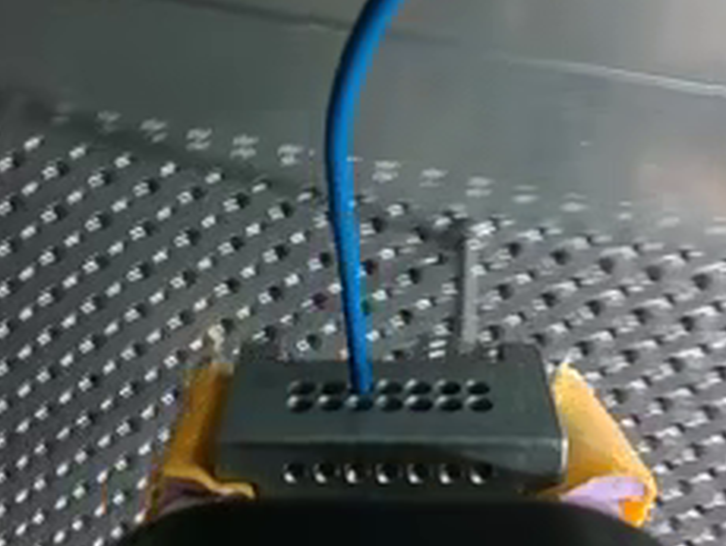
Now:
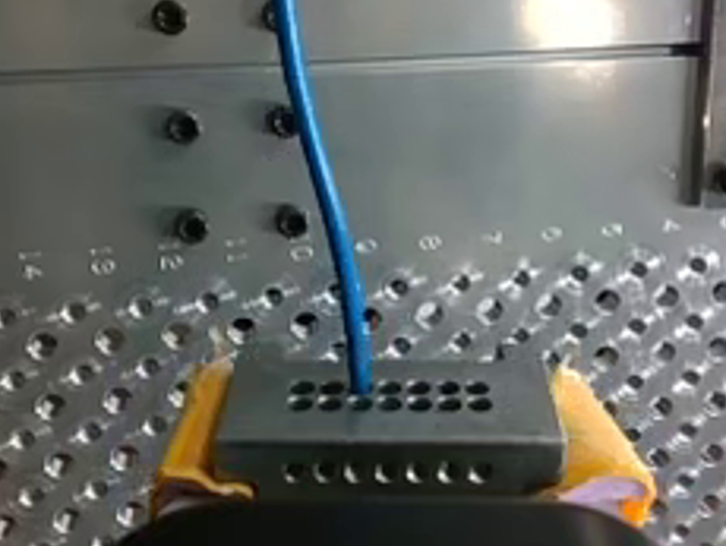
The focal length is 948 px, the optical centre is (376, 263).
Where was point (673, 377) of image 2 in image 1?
out of view
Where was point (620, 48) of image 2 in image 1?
out of view
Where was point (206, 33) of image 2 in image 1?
out of view
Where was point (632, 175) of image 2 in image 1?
out of view
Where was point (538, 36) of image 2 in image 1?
out of view
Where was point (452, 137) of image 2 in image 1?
out of view
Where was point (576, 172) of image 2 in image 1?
out of view
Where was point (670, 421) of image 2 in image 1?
out of view
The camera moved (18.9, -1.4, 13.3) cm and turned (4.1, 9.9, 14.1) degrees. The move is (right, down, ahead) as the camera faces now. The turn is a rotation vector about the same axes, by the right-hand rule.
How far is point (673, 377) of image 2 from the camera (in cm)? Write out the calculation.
Same point in image 1: out of view, so can't triangulate
Depth by eye ~ 32.6 cm
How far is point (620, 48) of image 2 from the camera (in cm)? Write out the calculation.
Same point in image 1: out of view, so can't triangulate
Depth by eye ~ 29.4 cm
